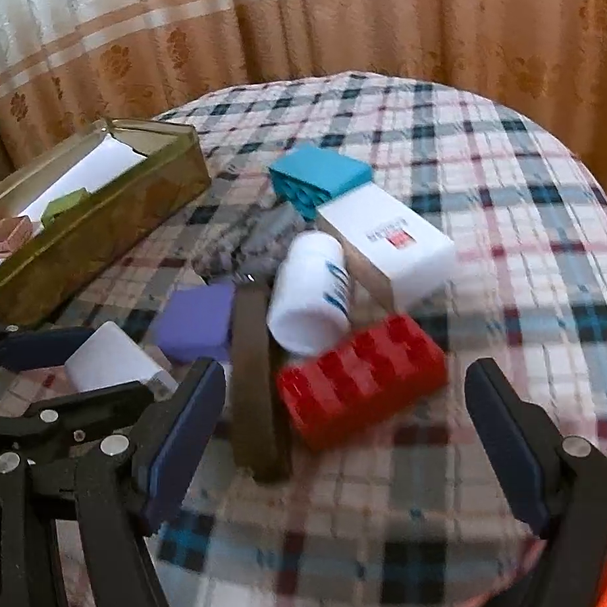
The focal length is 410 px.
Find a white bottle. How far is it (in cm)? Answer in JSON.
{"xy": [307, 320], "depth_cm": 16.8}
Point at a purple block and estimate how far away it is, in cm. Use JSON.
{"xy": [190, 330], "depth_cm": 18.3}
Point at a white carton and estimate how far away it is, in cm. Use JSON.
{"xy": [398, 255], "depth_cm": 19.0}
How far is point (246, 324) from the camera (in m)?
0.173
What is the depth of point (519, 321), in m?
0.171
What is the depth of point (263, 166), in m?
0.337
